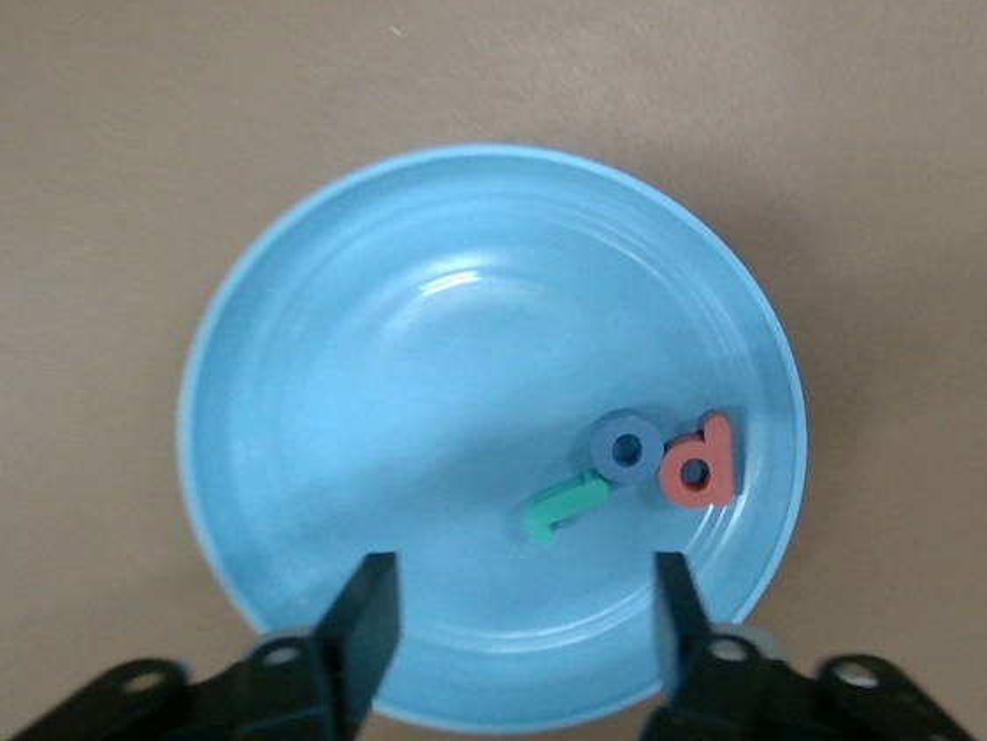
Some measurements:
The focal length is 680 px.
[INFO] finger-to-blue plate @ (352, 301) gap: 110 mm
